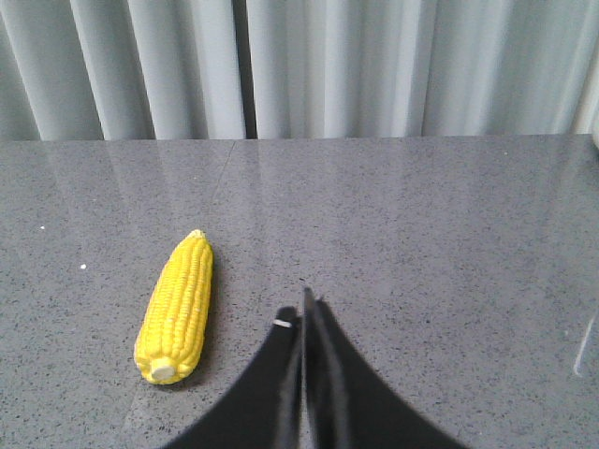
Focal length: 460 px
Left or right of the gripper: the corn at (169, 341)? That's left.
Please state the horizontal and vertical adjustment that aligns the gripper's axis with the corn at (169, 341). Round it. Shift 10 centimeters to the left and 14 centimeters down.
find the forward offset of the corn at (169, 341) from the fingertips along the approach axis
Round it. 19 centimeters.
